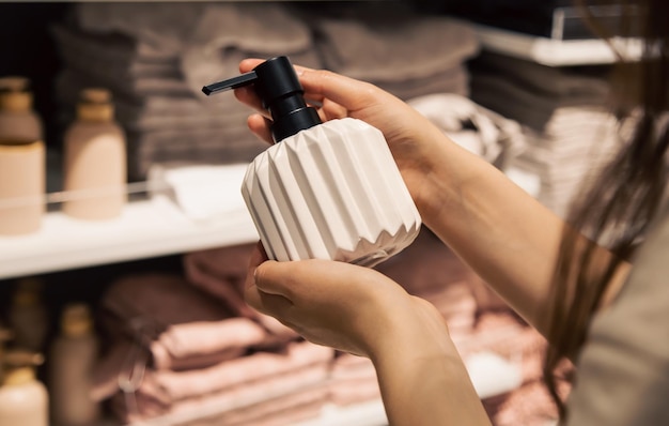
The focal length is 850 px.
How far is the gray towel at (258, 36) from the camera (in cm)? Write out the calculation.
Endpoints: (182, 70), (305, 24)
Physical size ≈ 16.4 cm
Apparent size = √((305 − 182)² + (70 − 24)²) = 131 px
Depth = focal length × physical size ÷ apparent size = 850 × 16.4 ÷ 131 = 106.4 cm
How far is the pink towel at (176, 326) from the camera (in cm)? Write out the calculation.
Endpoints: (110, 285), (232, 358)
Physical size ≈ 18.5 cm
Apparent size = √((232 − 110)² + (358 − 285)²) = 142 px
Depth = focal length × physical size ÷ apparent size = 850 × 18.5 ÷ 142 = 110.7 cm
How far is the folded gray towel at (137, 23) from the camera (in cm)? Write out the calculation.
Endpoints: (75, 11), (204, 11)
Physical size ≈ 15.6 cm
Apparent size = 204 − 75 = 129 px
Depth = focal length × physical size ÷ apparent size = 850 × 15.6 ÷ 129 = 102.8 cm
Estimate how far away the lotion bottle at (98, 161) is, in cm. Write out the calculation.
Endpoints: (97, 87), (94, 219)
Physical size ≈ 15.3 cm
Apparent size = √((97 − 94)² + (219 − 87)²) = 132 px
Depth = focal length × physical size ÷ apparent size = 850 × 15.3 ÷ 132 = 98.5 cm
